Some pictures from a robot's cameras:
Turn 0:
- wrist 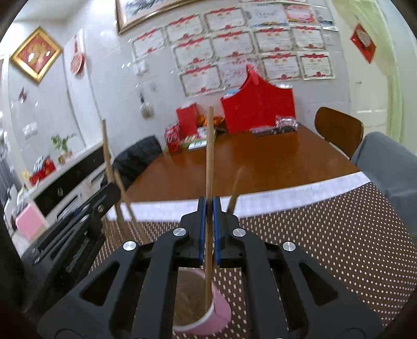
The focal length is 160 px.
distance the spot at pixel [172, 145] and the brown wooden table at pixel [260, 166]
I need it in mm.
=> 462 millimeters
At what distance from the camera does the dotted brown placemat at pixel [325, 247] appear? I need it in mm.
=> 184 millimeters
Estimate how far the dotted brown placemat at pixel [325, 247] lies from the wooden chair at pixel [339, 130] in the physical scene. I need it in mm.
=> 588 millimeters
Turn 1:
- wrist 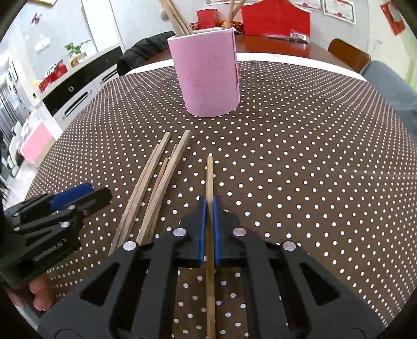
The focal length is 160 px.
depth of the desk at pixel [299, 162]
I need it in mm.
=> 137 millimeters
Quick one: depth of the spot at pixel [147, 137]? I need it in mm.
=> 190 millimeters
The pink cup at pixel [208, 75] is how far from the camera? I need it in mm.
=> 153 millimeters
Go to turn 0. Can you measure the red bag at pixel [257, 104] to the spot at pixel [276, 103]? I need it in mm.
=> 100 millimeters
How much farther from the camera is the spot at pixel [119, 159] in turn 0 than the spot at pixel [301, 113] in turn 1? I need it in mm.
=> 435 millimeters
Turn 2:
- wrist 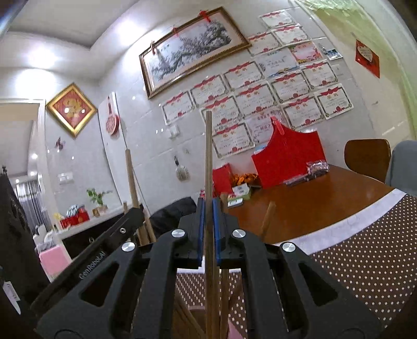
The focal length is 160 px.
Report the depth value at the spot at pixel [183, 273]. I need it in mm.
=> 322 millimeters
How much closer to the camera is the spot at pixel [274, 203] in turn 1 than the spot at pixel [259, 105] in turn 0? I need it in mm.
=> 631 millimeters
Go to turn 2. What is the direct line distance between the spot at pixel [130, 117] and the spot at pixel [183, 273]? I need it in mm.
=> 1302 millimeters
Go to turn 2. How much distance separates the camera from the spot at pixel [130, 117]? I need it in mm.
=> 1261 millimeters
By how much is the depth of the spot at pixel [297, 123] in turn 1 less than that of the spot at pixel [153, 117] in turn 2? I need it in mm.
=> 1023 millimeters
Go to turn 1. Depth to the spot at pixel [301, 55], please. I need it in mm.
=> 320 millimeters
